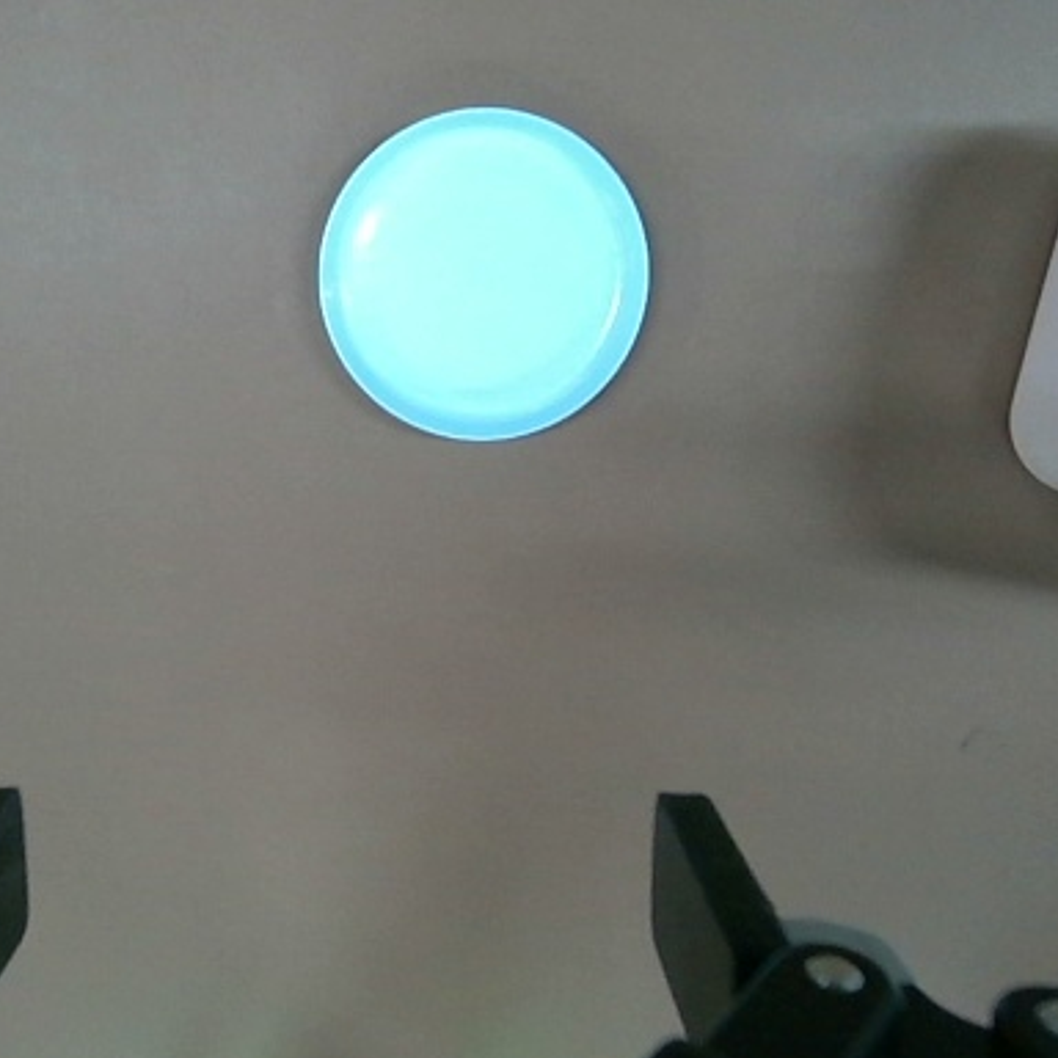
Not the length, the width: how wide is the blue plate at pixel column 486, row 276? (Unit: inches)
Approx. 7.4 in.

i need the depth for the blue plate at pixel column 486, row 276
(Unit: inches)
Approx. 24.1 in.

